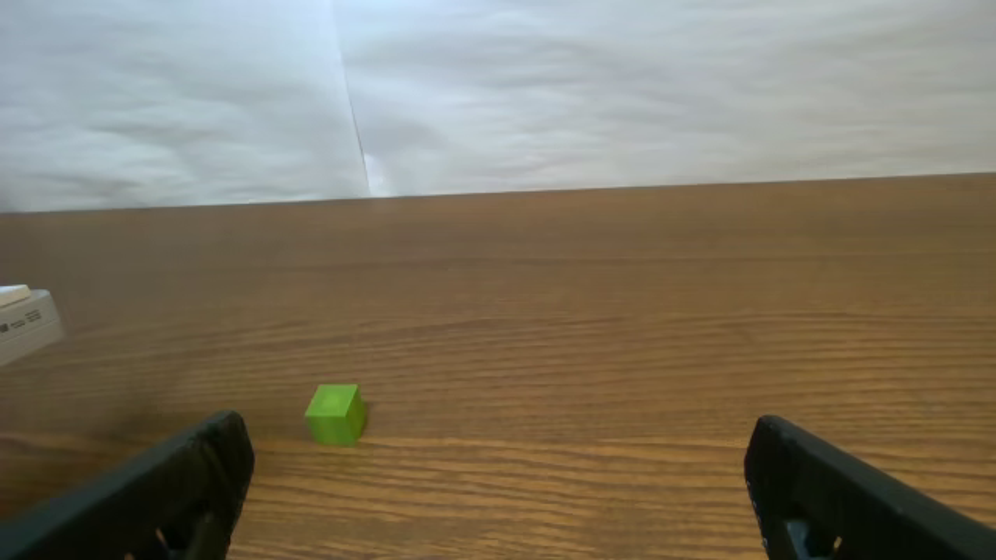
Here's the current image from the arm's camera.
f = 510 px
Input: Tell me the sideways distance I'd have to cover to line up with the green cube.
(a) right 108 mm
(b) left 108 mm
Output: (b) left 108 mm
Input: How far in front of the end effector tip, along its axis, is the green cube?
(a) 137 mm
(b) 91 mm
Output: (a) 137 mm
